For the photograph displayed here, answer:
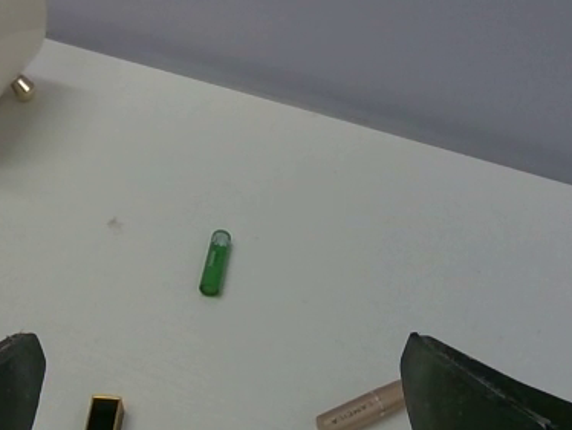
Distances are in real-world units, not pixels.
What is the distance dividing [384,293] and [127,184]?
28.0 centimetres

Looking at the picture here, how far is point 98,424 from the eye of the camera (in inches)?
16.41

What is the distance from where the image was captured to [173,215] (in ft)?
1.949

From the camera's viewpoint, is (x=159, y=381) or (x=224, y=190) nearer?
(x=159, y=381)

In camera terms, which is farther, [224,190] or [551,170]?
[551,170]

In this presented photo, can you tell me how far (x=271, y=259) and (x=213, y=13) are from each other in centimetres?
33.7

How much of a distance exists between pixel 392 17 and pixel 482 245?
0.841 feet

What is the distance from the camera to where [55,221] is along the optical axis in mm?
574

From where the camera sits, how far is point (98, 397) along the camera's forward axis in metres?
0.431

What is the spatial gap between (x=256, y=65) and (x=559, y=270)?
0.416 metres

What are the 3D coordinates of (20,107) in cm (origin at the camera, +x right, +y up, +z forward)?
(-31.2, 12.7, 68.9)

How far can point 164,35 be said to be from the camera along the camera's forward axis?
2.569 ft

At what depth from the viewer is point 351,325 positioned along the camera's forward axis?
525 millimetres

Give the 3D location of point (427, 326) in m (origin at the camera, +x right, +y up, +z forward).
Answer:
(0.121, -0.097, 0.532)

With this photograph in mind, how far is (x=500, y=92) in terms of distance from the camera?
2.235 feet

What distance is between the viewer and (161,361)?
1.573ft

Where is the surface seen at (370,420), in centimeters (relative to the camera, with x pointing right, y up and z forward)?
(6.4, -15.5, 45.3)

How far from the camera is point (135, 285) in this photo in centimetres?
53.0

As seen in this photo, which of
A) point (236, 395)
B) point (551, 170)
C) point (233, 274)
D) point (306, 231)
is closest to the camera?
point (236, 395)

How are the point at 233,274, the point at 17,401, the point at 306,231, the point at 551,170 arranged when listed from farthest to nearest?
the point at 551,170 > the point at 306,231 > the point at 233,274 > the point at 17,401

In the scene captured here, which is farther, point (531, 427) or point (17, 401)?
point (17, 401)

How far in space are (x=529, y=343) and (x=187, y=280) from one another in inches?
11.86

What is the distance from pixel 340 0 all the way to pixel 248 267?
0.312 m
